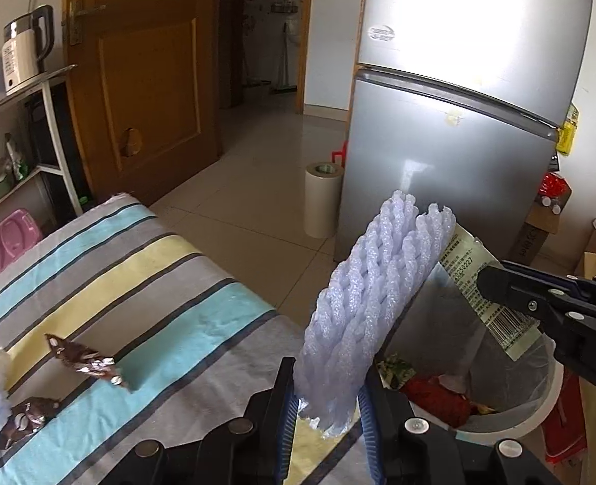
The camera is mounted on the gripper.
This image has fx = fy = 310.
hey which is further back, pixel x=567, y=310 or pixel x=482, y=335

Pixel x=482, y=335

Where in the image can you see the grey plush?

No grey plush visible

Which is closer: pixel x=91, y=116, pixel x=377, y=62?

Pixel x=377, y=62

